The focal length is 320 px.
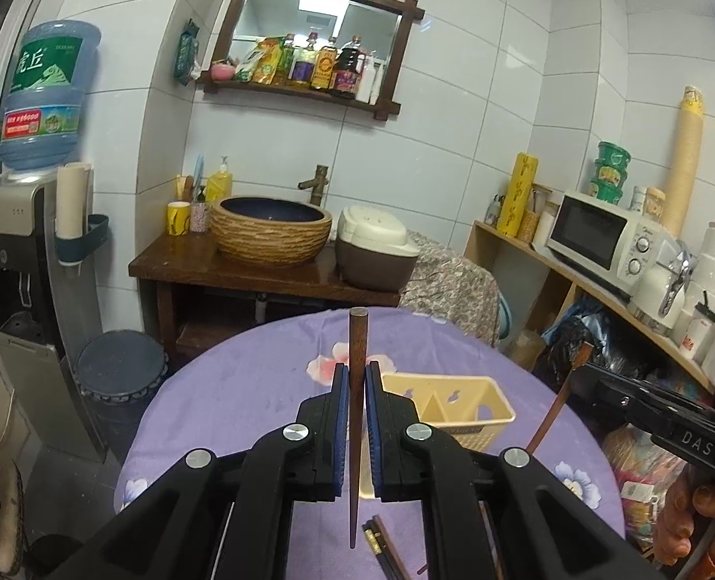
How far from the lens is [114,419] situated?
588 mm

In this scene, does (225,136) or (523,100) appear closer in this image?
(225,136)

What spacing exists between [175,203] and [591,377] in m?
1.170

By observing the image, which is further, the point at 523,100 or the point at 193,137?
the point at 523,100

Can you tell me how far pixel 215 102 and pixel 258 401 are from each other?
107.5cm

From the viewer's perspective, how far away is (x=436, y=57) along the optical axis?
1008 millimetres

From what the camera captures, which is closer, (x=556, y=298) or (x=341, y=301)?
(x=341, y=301)

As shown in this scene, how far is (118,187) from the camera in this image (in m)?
0.648

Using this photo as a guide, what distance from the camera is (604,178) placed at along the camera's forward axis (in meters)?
0.824

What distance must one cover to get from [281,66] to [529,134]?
3.785ft

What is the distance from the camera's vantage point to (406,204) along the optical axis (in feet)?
4.210

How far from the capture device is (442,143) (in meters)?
1.189

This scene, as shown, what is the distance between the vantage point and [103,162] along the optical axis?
1.973 feet

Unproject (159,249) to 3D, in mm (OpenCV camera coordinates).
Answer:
(-606, -126, 822)

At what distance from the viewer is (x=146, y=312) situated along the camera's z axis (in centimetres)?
84.4

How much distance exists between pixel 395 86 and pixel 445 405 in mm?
1173

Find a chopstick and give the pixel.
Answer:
(356,409)

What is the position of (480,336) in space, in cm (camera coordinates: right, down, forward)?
(43.8, 16.6, 105.2)
